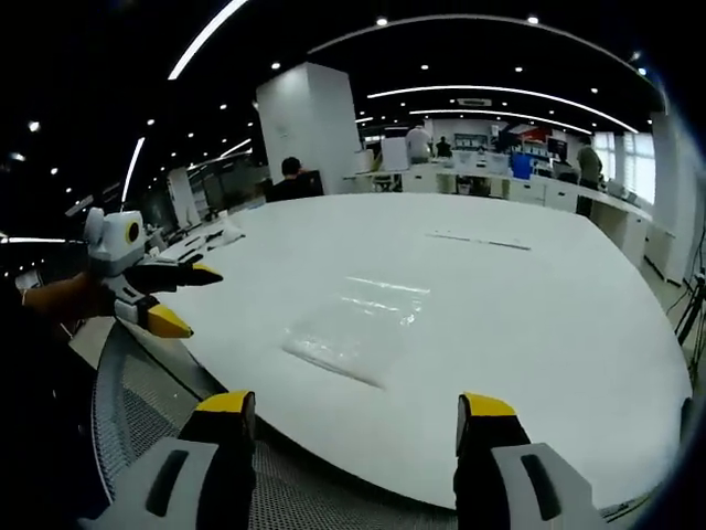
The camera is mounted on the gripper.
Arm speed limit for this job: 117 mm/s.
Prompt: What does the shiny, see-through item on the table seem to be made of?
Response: It seems to be made of clear plastic.

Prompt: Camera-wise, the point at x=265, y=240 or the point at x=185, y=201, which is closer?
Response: The point at x=265, y=240.

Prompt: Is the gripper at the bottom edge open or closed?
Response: The gripper is open.

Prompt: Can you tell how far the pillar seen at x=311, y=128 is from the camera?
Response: 222.3 centimeters.

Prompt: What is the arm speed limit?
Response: The arm speed limit is 117 mm/s.

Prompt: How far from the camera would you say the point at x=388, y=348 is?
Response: 29.9 centimeters.

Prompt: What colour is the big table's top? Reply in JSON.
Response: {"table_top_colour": "white"}

